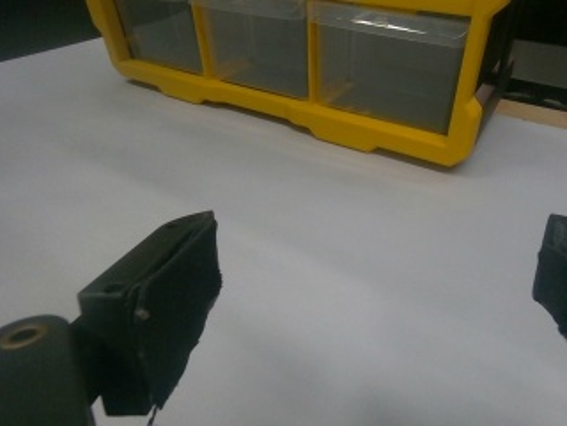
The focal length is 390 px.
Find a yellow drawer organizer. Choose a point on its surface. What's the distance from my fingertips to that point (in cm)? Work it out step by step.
Where the fingertips would meet: at (368, 235), depth ≈ 11.2 cm
Yellow drawer organizer: at (381, 71), depth ≈ 28.3 cm
Ahead = object depth - fingertip depth = 28.3 - 11.2 = 17.1 cm
Right of the fingertips ≈ 2.4 cm
Down from the fingertips ≈ -11.0 cm
Total distance = sqrt(ahead^2 + right^2 + down^2) = sqrt(17.1^2 + 2.4^2 + (-11.0)^2) = 20.5 cm
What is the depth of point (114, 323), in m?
0.06
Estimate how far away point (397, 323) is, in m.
0.19
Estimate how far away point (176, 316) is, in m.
0.07
